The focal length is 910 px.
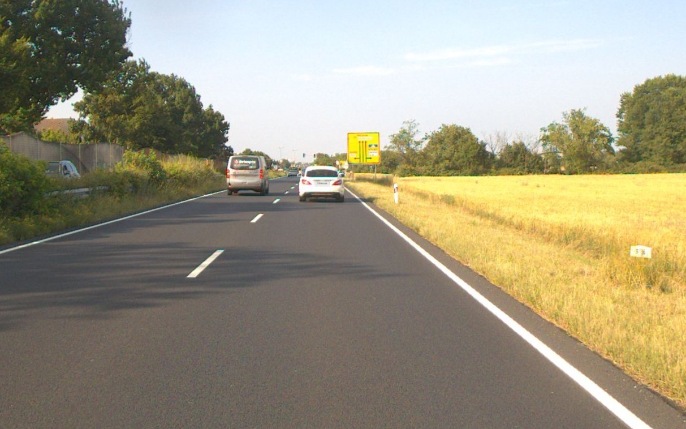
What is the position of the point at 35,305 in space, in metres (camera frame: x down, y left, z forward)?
(0.94, 3.32, 9.89)

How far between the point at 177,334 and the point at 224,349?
31.1 inches

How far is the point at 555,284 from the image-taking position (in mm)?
11853

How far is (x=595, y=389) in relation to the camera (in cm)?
643

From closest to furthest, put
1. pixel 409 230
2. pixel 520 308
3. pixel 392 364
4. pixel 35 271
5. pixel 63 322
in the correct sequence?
pixel 392 364 → pixel 63 322 → pixel 520 308 → pixel 35 271 → pixel 409 230

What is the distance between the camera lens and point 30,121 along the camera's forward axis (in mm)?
72584

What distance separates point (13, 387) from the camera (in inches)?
247

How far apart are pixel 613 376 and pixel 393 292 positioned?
177 inches

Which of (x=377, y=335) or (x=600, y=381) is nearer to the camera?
(x=600, y=381)

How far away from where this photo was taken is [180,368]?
6.94 metres

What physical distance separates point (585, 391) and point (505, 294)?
15.3ft

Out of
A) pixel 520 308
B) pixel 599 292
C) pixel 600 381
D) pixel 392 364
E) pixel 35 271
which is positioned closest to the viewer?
pixel 600 381

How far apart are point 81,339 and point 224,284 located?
12.7 ft

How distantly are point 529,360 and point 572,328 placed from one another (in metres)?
1.78

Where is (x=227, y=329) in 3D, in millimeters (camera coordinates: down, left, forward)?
(1023, 1080, 8612)

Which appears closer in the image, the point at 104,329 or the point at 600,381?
the point at 600,381

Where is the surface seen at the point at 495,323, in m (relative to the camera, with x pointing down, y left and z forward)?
(1.02, -1.51, 9.09)

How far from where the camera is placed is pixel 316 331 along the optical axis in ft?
27.7

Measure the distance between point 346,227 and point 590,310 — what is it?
45.1 feet

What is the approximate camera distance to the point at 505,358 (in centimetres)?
753

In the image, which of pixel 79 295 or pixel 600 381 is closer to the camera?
pixel 600 381

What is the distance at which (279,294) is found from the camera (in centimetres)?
1098

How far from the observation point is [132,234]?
1974 cm
